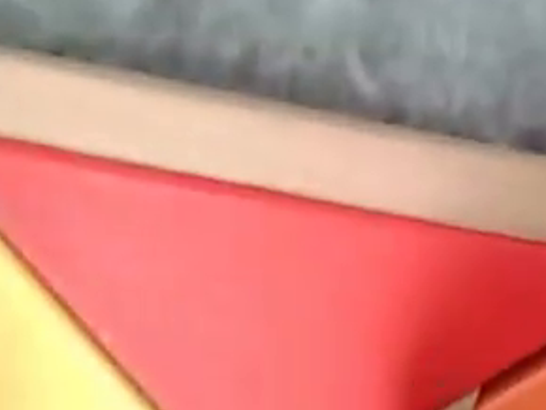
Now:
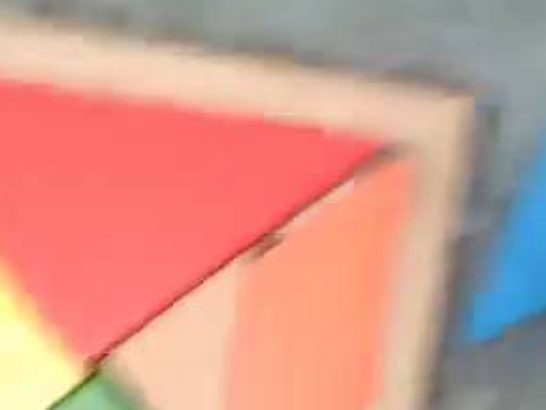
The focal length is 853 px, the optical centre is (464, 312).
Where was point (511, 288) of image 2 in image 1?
out of view
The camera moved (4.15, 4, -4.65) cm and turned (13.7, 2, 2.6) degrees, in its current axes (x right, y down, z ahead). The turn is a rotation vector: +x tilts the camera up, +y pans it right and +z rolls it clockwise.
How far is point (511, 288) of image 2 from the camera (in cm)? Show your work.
In image 1: out of view, so can't triangulate
Depth ≈ 16.1 cm
